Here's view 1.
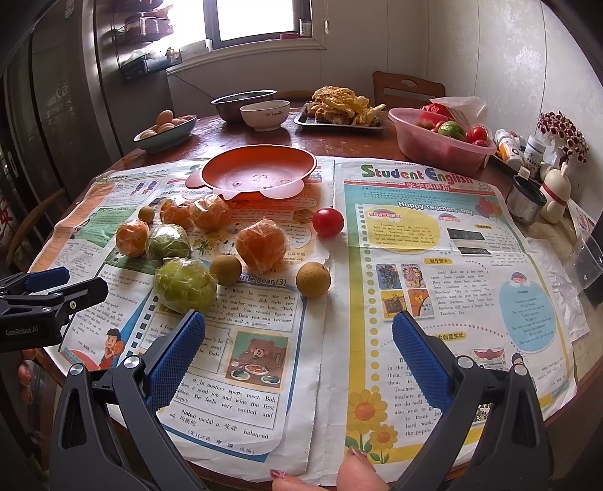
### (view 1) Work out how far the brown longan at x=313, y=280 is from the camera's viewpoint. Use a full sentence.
The picture puts the brown longan at x=313, y=280 at a depth of 0.161 m.

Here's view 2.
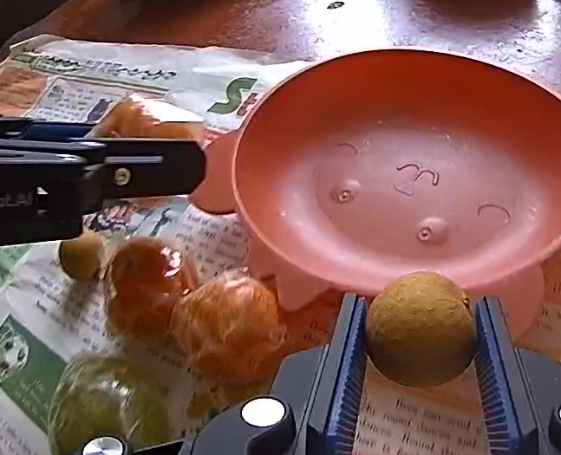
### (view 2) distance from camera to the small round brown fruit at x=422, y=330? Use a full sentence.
The small round brown fruit at x=422, y=330 appears at a camera distance of 0.105 m.

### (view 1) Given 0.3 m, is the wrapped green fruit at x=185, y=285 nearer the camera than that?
yes

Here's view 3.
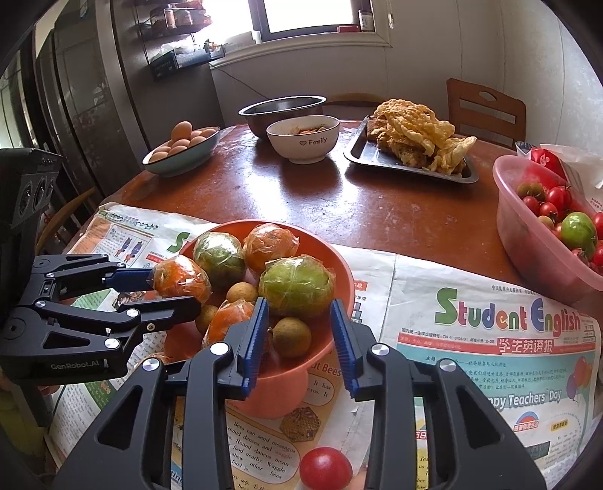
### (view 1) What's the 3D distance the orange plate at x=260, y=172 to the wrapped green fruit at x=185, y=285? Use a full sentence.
Measured point to point, the orange plate at x=260, y=172 and the wrapped green fruit at x=185, y=285 are 0.215 m apart.

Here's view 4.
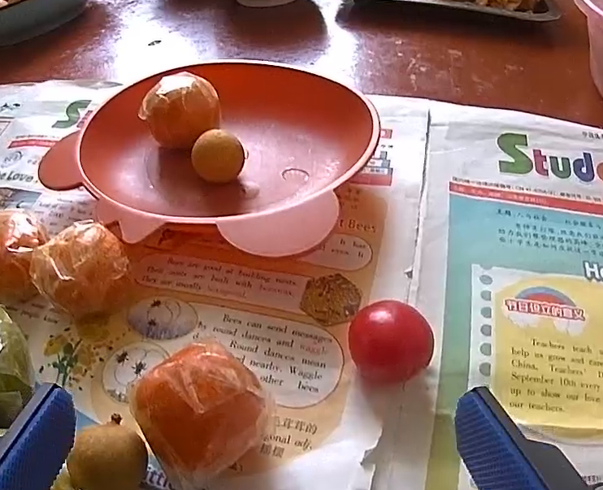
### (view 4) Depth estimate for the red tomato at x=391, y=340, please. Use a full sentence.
The red tomato at x=391, y=340 has a depth from the camera of 0.155 m.

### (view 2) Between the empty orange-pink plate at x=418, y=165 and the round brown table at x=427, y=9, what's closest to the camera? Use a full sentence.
Of the two, the empty orange-pink plate at x=418, y=165 and the round brown table at x=427, y=9, the one nearest the camera is the empty orange-pink plate.

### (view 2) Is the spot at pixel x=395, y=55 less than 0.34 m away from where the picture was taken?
yes

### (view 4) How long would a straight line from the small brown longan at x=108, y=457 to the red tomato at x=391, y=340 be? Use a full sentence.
The vector from the small brown longan at x=108, y=457 to the red tomato at x=391, y=340 has a length of 0.095 m.

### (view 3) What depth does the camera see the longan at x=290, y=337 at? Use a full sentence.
The distance between the lens and the longan at x=290, y=337 is 0.128 m.

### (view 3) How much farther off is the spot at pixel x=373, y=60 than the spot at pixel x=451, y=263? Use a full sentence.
The front-to-back separation from the spot at pixel x=451, y=263 back to the spot at pixel x=373, y=60 is 0.574 m.

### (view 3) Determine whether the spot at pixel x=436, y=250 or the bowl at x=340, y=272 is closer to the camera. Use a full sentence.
Comparing the spot at pixel x=436, y=250 with the bowl at x=340, y=272, the nearer to the camera is the bowl at x=340, y=272.

